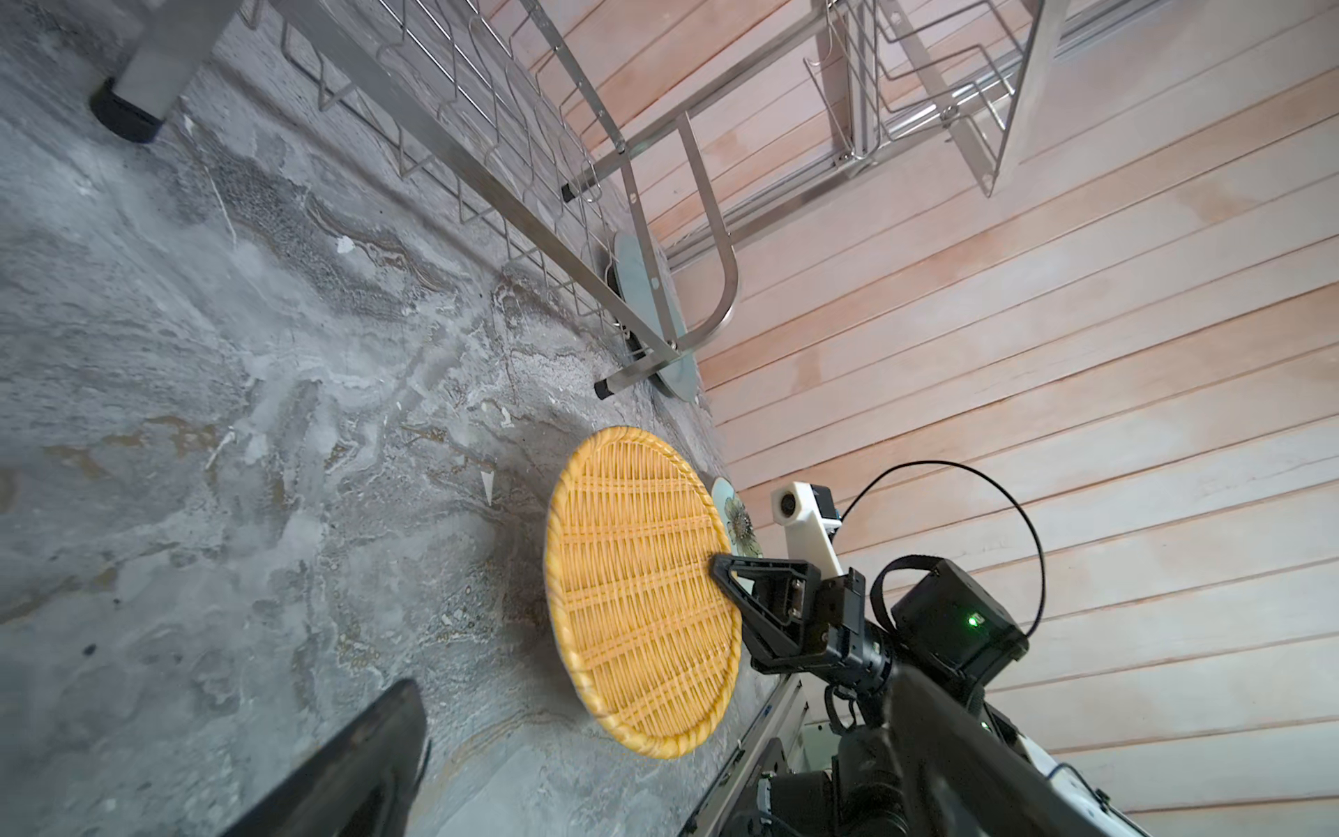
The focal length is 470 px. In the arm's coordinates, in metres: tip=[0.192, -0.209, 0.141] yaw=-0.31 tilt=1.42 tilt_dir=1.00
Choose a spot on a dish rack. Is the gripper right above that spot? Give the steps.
Dish rack: pixel (411, 65)
Where the gripper would land: (265, 793)
Offset right in the picture ≈ -0.126 m (measured parallel to the ground, though from here the point appears right of the landing spot)
Offset up in the picture ≈ 0.381 m
Picture right, in the arm's axes = (cos(yaw), sin(yaw)) = (cos(-0.31), sin(-0.31)) = (0.952, -0.305)
Picture up, in the arm's axes = (-sin(yaw), cos(yaw)) = (0.305, 0.952)
Move = offset right × picture right + offset up × picture up = -0.126 × (0.952, -0.305) + 0.381 × (0.305, 0.952) = (-0.004, 0.401) m
Goal = tip + move = (0.192, -0.209) + (-0.004, 0.401) = (0.188, 0.192) m
Distance to move = √((-0.004)² + 0.401²) = 0.401 m
Lined up (within 0.02 m)? 0.401 ≥ 0.02, so no
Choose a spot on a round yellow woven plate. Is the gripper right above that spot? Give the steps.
Round yellow woven plate: pixel (639, 608)
Where the gripper would land: (265, 793)
Offset right in the picture ≈ 0.139 m
Offset up in the picture ≈ 0.103 m
Picture right, in the arm's axes = (cos(yaw), sin(yaw)) = (cos(-0.31), sin(-0.31)) = (0.952, -0.305)
Picture up, in the arm's axes = (-sin(yaw), cos(yaw)) = (0.305, 0.952)
Move = offset right × picture right + offset up × picture up = 0.139 × (0.952, -0.305) + 0.103 × (0.305, 0.952) = (0.164, 0.056) m
Goal = tip + move = (0.192, -0.209) + (0.164, 0.056) = (0.356, -0.153) m
Distance to move = √(0.164² + 0.056²) = 0.173 m
Lined up (within 0.02 m)? 0.173 ≥ 0.02, so no
